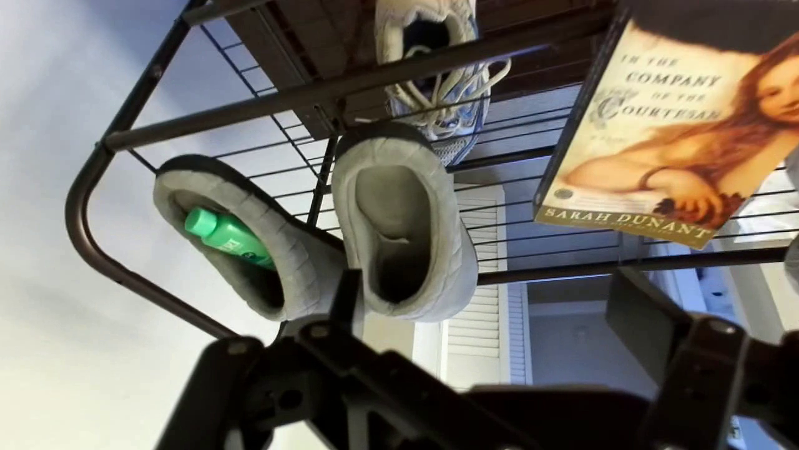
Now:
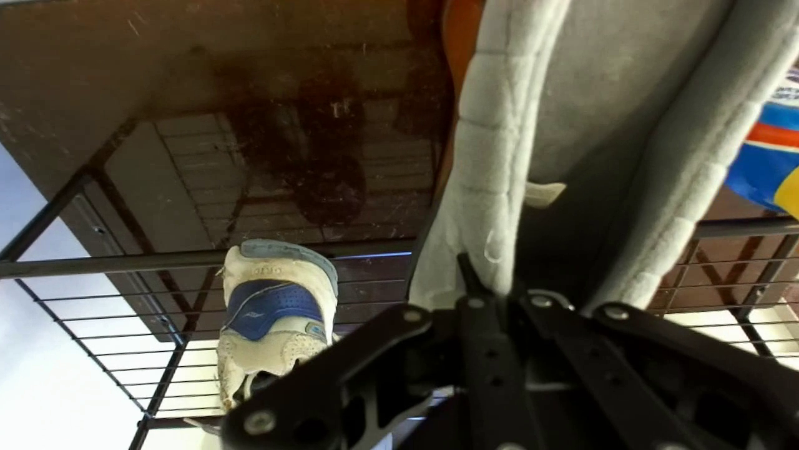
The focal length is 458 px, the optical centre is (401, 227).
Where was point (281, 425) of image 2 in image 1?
on the gripper
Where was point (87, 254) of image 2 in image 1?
[250, 50]
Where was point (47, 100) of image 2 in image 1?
out of view
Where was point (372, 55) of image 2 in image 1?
out of view
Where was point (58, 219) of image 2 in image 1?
[222, 13]
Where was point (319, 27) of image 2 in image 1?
out of view
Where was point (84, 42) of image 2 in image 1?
out of view
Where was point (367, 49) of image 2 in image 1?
out of view
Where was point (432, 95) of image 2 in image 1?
out of view
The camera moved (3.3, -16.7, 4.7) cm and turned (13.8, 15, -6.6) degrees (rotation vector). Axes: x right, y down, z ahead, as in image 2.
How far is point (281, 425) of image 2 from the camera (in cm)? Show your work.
Same point in image 1: it moves with the camera, so can't triangulate
Depth ≈ 8.4 cm
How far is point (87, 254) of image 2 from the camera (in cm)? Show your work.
Same point in image 1: (250, 50)
Lens distortion: small
With the camera's turn undone = (250, 50) rotated by (-13.8, -15, 6.6) degrees = (135, 131)
Parallax in y = 131 - 254 = -123 px
Pixels from centre = 131 - 227 = -96 px
Depth = (focal length * move down - pixels from centre * move ahead) / parallax = (458 * (-16.7) - (-96) * 4.7) / (-123) = (-7648.6 - (-451.2)) / (-123) = -7197.4 / (-123) = 58.5 cm
